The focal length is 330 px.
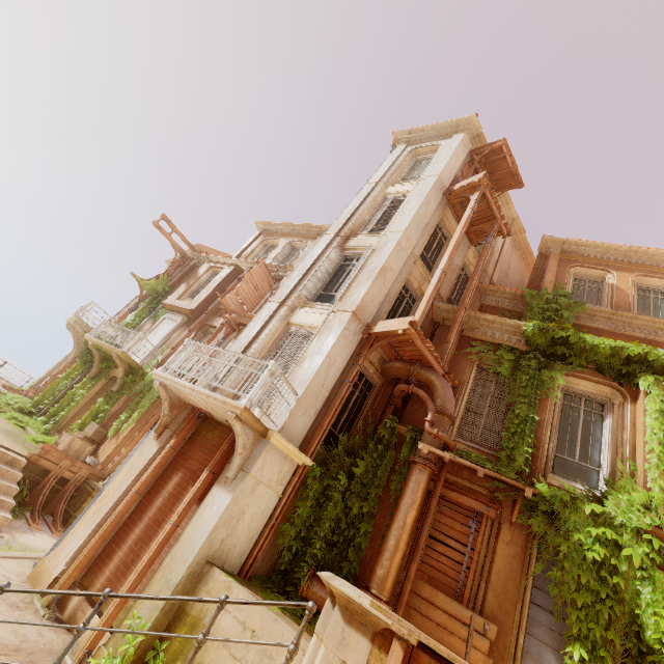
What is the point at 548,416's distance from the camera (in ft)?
28.7

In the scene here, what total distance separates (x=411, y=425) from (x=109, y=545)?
7.32 metres

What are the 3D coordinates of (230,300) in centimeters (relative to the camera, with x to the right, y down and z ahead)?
(-493, -154, 1617)

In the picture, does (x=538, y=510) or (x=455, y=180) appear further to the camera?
(x=455, y=180)

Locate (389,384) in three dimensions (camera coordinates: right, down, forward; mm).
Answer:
(1775, 1615, 10234)

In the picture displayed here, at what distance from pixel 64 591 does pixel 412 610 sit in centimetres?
609

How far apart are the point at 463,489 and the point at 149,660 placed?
6885 mm

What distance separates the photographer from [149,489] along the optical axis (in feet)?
25.2

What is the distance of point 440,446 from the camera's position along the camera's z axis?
7.96 metres

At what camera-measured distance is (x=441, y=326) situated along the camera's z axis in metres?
11.0

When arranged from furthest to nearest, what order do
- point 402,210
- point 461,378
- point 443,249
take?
point 443,249, point 402,210, point 461,378

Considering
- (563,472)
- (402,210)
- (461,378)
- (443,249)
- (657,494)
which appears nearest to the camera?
(657,494)

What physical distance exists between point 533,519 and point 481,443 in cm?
201

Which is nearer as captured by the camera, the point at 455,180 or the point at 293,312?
the point at 293,312

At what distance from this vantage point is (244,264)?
20344 millimetres

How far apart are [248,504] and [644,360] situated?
10.4m

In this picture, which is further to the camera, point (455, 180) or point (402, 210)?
point (455, 180)

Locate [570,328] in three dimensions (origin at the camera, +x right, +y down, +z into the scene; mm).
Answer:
(6830, -104, 9523)

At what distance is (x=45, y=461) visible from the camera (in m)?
10.6

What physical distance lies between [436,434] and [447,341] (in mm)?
3132

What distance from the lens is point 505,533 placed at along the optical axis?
23.9 ft

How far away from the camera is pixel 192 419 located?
26.5 ft

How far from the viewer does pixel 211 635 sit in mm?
5219
